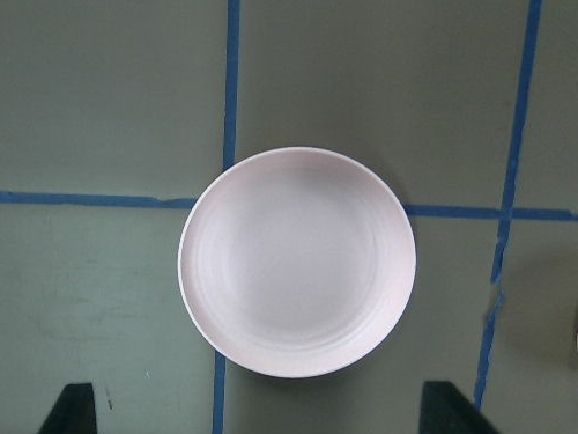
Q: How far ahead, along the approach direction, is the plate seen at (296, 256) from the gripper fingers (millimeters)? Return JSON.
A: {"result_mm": 319}
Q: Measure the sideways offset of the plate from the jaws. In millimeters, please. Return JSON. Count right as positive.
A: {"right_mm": 50}
